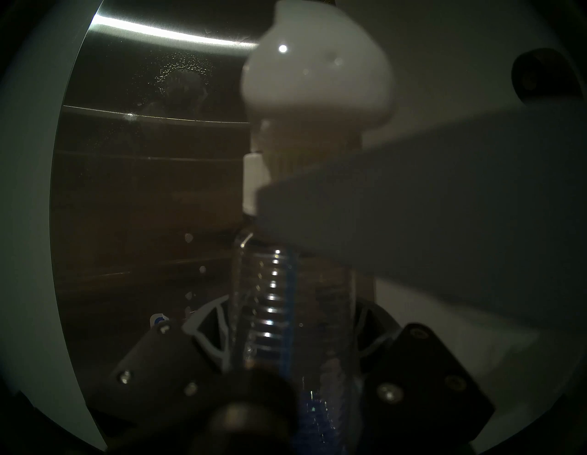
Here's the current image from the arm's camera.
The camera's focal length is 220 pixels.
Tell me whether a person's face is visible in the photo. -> No, no face is visible.
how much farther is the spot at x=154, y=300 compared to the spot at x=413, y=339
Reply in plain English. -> by 9.5 cm
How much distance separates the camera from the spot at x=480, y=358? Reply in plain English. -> Roughly 34.7 cm from the viewpoint.
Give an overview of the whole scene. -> A clear, ribbed container stands upright between dark gripper parts, with a glossy white mass above it. A blurry grey wedge-shaped object extends in from the right. The lighting is dim, and a shiny brownish surface with a bright streak of reflected light fills the left background.
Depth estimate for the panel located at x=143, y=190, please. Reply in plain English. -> Looks like 16.8 cm.
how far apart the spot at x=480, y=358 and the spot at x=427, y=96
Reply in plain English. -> Just about 52.5 cm.
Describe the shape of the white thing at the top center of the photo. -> It is a rounded, lumpy blob that narrows toward the top.
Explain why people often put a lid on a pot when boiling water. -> A lid traps heat and steam, so the water boils faster.
